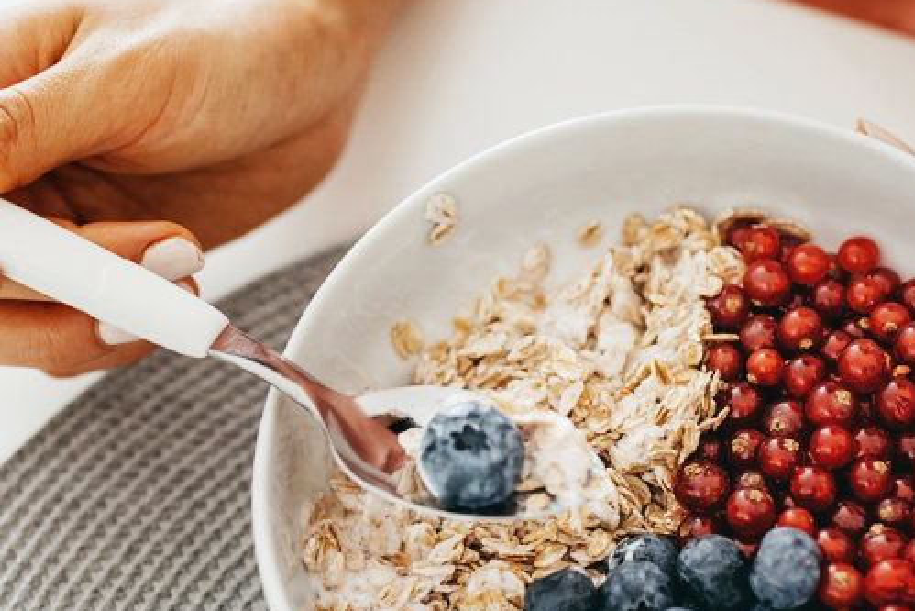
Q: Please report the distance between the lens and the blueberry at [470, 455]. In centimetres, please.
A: About 34.7 cm
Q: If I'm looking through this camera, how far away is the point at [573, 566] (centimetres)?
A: About 35.7 cm
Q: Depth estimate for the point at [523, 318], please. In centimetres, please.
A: About 38.3 cm
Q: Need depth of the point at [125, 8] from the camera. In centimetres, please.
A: About 39.6 cm
